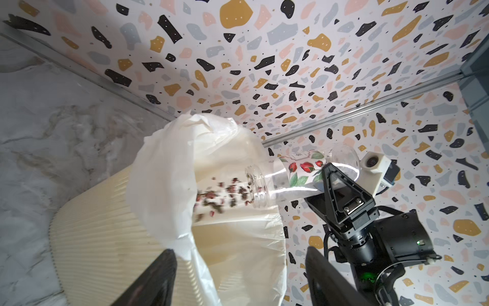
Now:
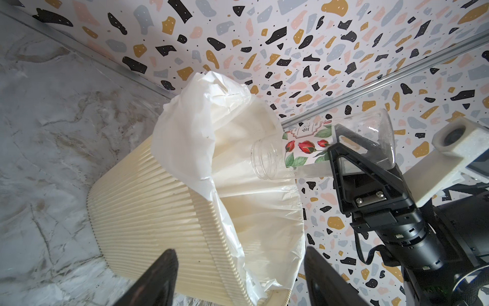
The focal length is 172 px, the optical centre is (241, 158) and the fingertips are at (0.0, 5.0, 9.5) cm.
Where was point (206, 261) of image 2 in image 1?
out of view
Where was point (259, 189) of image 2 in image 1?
[242, 217]
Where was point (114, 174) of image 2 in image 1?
[84, 204]
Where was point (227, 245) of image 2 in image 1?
[203, 304]
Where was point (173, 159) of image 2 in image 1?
[149, 212]
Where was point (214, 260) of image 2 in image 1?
out of view
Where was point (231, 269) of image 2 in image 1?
out of view
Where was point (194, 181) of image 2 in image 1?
[170, 239]
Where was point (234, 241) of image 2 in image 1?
[212, 298]
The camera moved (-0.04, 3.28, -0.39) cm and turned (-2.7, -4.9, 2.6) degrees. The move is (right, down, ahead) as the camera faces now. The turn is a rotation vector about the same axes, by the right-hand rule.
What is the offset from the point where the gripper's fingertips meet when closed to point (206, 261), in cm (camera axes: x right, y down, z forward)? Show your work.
In image 1: out of view, so can't triangulate
Depth ≈ 15.5 cm
Right of the camera ≈ -3.2 cm
Down from the camera ≈ 8.7 cm
From the fingertips = (right, down, depth) - fingertips = (-3.2, 8.7, 15.5) - (0.0, 5.0, 9.5) = (-3.2, 3.7, 6.0) cm
Is that point where the fingertips would close? no
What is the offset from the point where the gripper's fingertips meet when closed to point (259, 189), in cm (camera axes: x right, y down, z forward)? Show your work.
In image 1: (242, 217)
Lens distortion: small, but non-square pixels can throw off triangulation
Depth ≈ 34.1 cm
Right of the camera ≈ 3.5 cm
Down from the camera ≈ 5.6 cm
From the fingertips = (right, down, depth) - fingertips = (3.5, 5.6, 34.1) - (0.0, 5.0, 9.5) = (3.5, 0.6, 24.6) cm
Is that point where the fingertips would close? no
